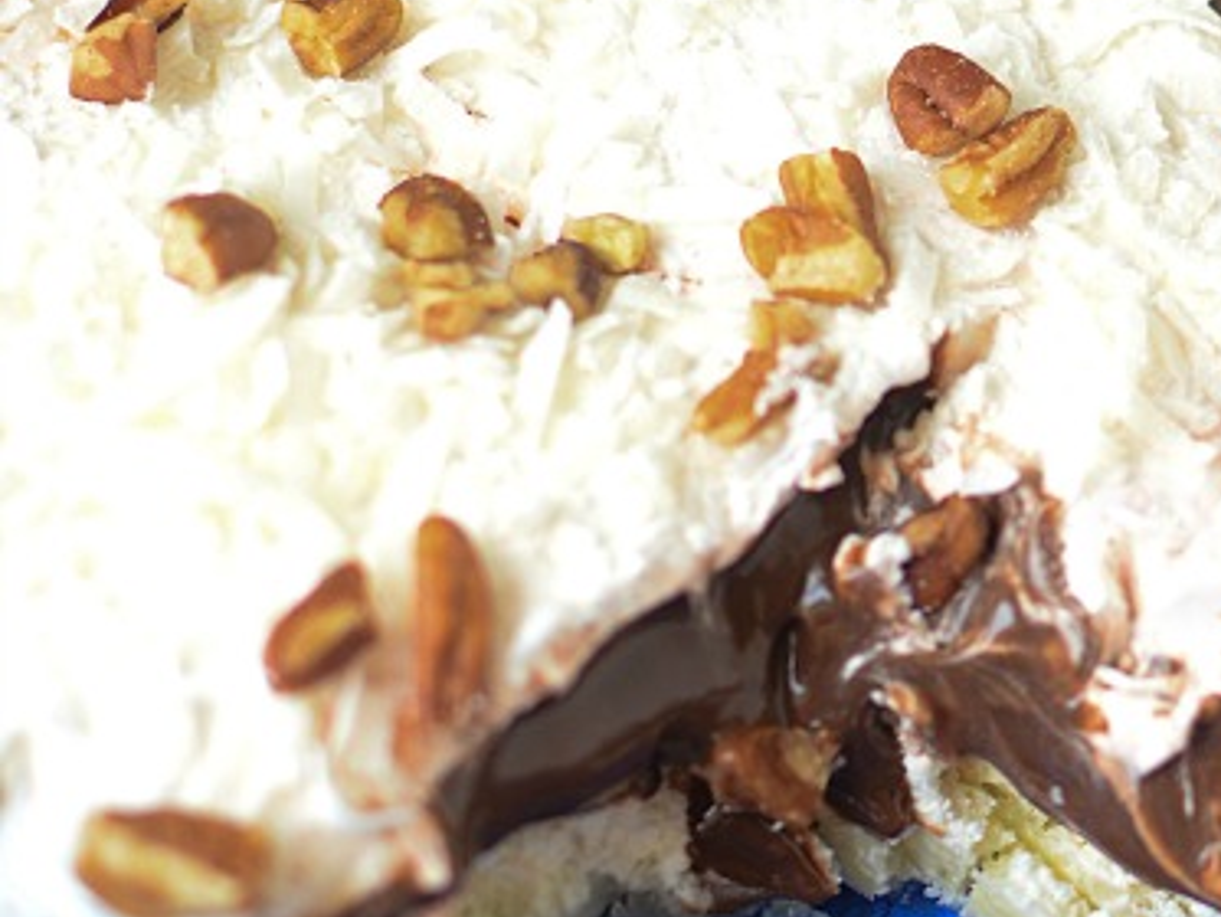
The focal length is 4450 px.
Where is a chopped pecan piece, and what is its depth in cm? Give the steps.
Pixel: (446, 627)
Opposite edges: (446, 515), (446, 728)
Apparent size = 728 - 515 = 213 px
True size ≈ 1.6 cm
Depth = focal length * true size / apparent size = 4450 * 1.6 / 213 = 33.4 cm
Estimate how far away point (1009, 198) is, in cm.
36.1
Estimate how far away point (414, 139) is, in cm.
36.5
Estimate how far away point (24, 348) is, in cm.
34.7
